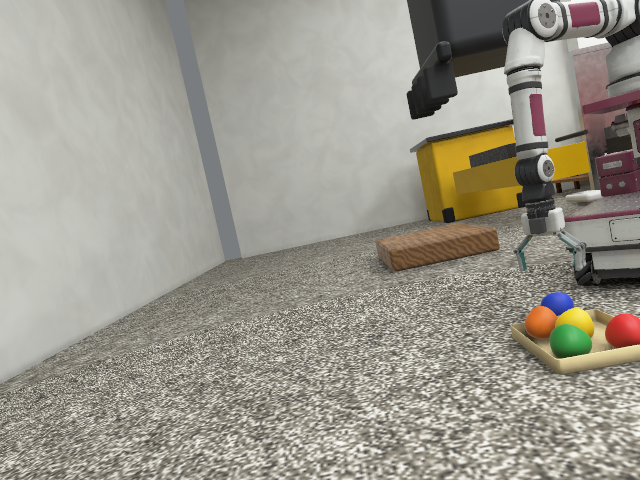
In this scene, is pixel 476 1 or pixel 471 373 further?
pixel 476 1

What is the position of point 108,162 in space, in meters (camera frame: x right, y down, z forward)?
(-1.522, -0.558, 3.221)

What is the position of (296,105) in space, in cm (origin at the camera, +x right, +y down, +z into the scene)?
(-30.1, -172.3, 573.3)

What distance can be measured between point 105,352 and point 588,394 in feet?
6.226

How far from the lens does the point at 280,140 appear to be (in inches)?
227.10

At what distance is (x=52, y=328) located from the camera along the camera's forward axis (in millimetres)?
2236

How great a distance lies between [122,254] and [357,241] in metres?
2.420

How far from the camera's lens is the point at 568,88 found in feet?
18.634

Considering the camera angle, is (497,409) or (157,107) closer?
(497,409)

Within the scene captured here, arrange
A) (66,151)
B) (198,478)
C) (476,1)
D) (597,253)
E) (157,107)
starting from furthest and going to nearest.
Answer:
(157,107) → (66,151) → (476,1) → (597,253) → (198,478)

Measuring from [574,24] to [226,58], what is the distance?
5.266 m

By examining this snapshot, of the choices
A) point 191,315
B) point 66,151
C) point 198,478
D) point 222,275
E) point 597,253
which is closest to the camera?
point 198,478

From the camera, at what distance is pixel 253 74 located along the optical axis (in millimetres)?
5711

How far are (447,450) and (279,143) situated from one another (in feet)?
17.490

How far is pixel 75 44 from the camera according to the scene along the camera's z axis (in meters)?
3.102

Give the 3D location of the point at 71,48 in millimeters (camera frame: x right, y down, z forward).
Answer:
(-1684, -1298, 3033)

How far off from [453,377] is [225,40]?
5.677 m

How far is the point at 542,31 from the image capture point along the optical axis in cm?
102.9

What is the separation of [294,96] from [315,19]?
0.989 m

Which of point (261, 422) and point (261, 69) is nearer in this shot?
point (261, 422)

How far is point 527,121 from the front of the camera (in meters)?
1.042

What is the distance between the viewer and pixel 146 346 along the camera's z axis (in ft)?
6.425

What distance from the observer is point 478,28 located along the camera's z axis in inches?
60.47
